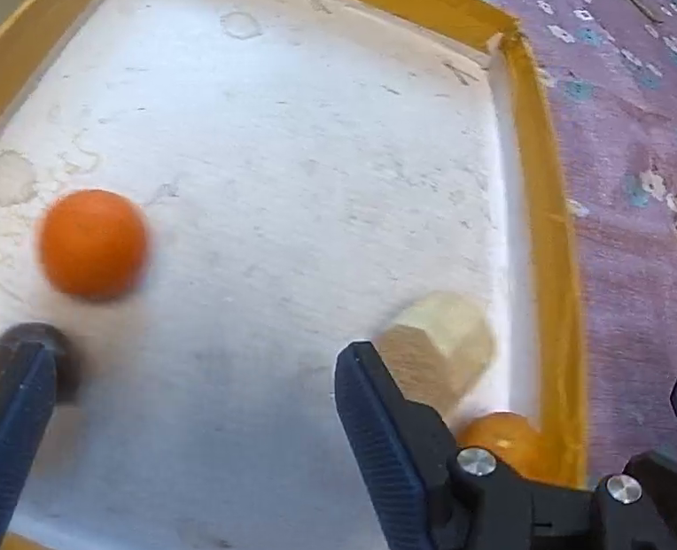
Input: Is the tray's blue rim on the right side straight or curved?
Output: The tray's rim is not blue; it is a mustard yellow.
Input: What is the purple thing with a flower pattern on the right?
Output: A floral cloth
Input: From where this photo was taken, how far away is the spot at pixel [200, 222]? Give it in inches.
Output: 7.5 in.
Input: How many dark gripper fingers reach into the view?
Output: Two
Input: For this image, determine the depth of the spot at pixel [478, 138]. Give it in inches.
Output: 11.0 in.
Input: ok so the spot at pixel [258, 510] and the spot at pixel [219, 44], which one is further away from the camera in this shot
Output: The spot at pixel [219, 44].
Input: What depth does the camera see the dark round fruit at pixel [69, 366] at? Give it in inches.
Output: 5.9 in.
